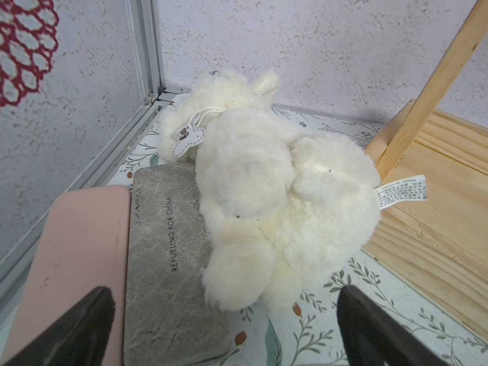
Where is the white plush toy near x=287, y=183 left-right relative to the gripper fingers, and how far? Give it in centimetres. right: 3.2
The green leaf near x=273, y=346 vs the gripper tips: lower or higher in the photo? lower
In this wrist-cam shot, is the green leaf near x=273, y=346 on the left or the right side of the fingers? right
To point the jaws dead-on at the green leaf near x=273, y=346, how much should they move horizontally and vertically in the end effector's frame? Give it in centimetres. right: 3.0, down: 10.1
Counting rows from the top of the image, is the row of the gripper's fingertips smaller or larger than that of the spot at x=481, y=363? smaller
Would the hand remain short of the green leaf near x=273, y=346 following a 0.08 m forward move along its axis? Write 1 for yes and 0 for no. 0
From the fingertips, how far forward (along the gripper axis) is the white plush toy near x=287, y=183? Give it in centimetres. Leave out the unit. 5.5
